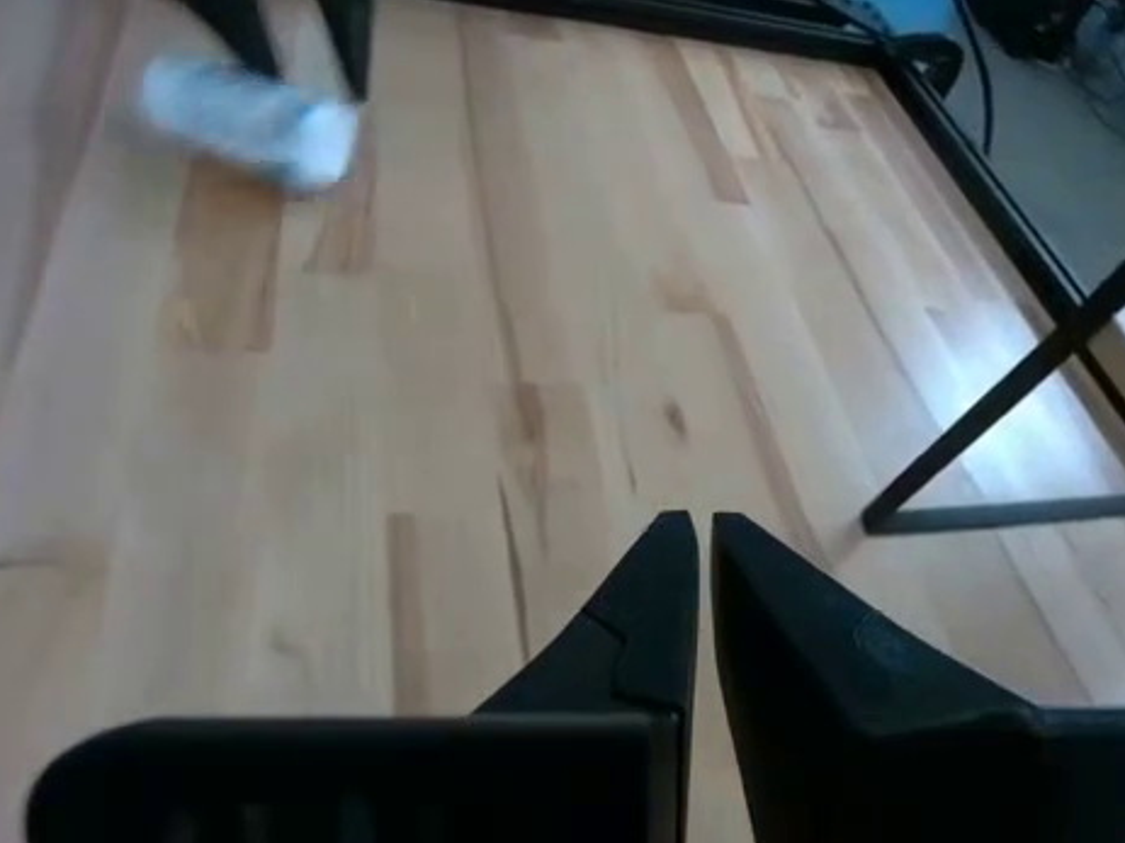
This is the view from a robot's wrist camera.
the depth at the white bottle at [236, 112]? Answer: 35.2cm
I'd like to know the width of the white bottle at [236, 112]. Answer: 3.8cm
